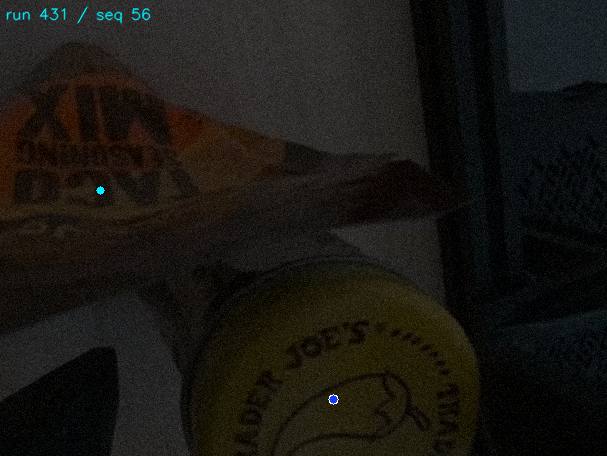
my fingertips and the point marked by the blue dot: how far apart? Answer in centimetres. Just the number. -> 2.0
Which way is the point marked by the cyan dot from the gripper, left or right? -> left
